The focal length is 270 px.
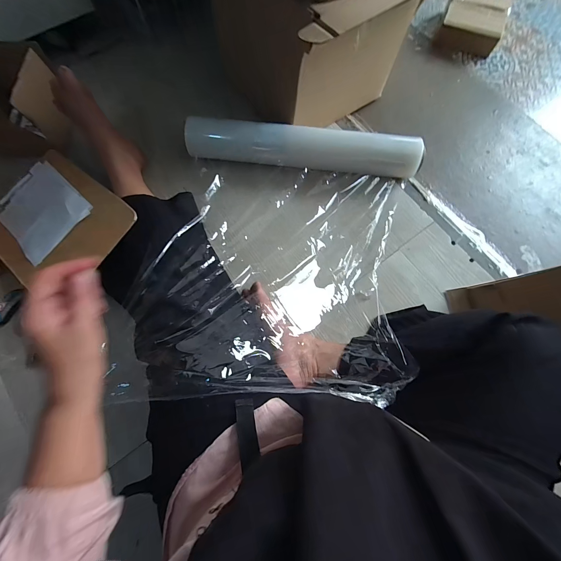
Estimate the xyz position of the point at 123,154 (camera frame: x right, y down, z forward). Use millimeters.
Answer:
(-330, -265, 574)

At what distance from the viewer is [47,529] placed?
0.691ft

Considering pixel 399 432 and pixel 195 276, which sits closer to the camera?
pixel 399 432

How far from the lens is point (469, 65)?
798 mm

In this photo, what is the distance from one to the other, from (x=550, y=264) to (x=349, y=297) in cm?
46.2

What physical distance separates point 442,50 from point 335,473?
1106mm

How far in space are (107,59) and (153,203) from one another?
55.2cm

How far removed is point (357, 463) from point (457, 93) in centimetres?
95.9

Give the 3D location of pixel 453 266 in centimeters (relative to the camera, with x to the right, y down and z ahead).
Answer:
(36.5, -3.0, 57.9)

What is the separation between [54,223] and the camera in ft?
1.769

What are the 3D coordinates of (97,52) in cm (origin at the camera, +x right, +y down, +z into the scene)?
(-51.3, -64.2, 77.0)

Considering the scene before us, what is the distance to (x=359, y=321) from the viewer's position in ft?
1.742

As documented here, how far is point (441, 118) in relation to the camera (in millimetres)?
715

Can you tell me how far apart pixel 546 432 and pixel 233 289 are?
47.0 cm

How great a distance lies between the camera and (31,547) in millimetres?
203

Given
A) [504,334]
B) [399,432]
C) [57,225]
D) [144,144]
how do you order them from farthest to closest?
1. [144,144]
2. [57,225]
3. [504,334]
4. [399,432]

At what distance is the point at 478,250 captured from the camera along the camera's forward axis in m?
0.598

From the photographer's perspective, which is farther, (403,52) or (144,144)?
(403,52)

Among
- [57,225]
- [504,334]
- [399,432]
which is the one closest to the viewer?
[399,432]

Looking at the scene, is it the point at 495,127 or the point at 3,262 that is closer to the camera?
the point at 3,262

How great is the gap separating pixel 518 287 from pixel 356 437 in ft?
1.556

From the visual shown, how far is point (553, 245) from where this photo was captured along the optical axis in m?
0.615

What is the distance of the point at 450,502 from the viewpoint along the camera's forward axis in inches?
6.64
